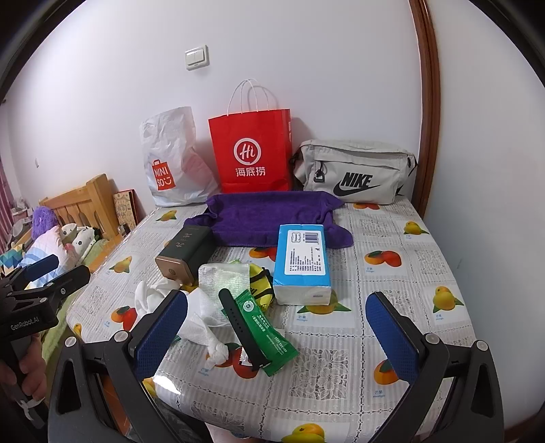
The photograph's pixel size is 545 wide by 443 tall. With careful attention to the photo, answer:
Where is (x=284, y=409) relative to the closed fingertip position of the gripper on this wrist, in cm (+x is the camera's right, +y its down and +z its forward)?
(0.8, 18.8, 6.6)

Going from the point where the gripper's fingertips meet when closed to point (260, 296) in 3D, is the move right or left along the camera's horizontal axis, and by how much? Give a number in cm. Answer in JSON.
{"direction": "left", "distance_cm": 2.8}

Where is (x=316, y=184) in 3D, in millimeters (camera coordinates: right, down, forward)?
(117, -137, 598)

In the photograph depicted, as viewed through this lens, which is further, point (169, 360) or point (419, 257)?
point (419, 257)

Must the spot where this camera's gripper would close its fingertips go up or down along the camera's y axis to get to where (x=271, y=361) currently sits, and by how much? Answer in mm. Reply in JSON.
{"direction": "down", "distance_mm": 141}

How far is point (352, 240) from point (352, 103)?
1.502 ft

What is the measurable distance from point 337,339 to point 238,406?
171mm

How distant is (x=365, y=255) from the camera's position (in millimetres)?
415

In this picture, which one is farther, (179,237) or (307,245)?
(179,237)

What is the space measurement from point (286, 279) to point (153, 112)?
81.9cm

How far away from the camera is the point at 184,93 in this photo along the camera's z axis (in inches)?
23.36

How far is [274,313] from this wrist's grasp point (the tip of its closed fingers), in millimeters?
216

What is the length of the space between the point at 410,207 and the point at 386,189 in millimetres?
116

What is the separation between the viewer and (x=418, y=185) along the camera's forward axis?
2.132 ft

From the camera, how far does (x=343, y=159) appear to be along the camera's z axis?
550 mm

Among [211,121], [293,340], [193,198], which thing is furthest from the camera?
[193,198]

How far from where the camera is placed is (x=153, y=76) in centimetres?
54.8

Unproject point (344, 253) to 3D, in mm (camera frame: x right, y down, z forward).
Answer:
(143, 46, 429)

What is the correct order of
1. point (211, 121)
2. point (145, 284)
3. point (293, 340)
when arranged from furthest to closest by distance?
point (211, 121), point (145, 284), point (293, 340)

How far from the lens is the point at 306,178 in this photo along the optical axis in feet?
2.038

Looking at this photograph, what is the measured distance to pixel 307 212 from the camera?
1.836 feet

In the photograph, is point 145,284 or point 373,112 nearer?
point 145,284

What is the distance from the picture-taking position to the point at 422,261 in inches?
14.87

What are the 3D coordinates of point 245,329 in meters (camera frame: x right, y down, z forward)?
(-0.045, 0.140, 0.276)

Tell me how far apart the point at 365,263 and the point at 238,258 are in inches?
10.46

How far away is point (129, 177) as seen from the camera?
819 millimetres

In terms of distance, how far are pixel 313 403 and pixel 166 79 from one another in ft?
3.266
